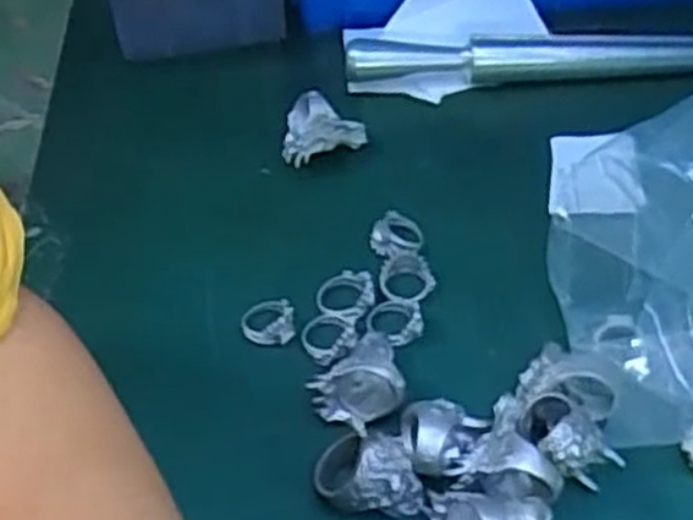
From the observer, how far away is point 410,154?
1.505 ft

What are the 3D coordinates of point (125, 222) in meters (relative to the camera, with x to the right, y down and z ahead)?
(-0.105, -0.018, 0.435)

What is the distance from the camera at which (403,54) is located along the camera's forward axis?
471 mm

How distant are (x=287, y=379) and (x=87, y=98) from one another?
232 millimetres

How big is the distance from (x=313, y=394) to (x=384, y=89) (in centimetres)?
19.0

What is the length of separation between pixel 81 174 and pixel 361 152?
0.14 metres

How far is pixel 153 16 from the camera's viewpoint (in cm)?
49.2

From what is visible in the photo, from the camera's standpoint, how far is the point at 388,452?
0.30m

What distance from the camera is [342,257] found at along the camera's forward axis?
394 mm

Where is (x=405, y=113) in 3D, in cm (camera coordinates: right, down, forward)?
(2.8, -7.3, 48.1)

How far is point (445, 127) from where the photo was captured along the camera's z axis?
1.577 ft

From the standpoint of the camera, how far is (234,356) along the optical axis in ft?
1.21

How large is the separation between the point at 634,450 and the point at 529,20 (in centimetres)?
25.9

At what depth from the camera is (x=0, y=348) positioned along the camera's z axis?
10.61 inches

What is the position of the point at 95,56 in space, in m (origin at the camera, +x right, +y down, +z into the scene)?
(-0.142, -0.114, 0.523)

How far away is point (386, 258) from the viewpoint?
39.3cm

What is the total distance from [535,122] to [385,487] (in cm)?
23.0
